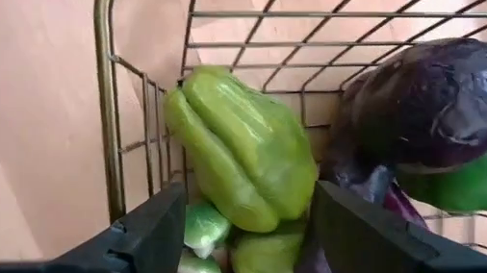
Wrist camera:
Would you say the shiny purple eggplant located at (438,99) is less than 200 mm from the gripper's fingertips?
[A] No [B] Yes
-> [B] Yes
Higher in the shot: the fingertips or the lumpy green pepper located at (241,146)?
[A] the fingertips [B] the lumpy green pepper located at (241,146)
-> [B] the lumpy green pepper located at (241,146)
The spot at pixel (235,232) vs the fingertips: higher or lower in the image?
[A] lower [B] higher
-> [A] lower
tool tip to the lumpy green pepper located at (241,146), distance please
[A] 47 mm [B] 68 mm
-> [A] 47 mm
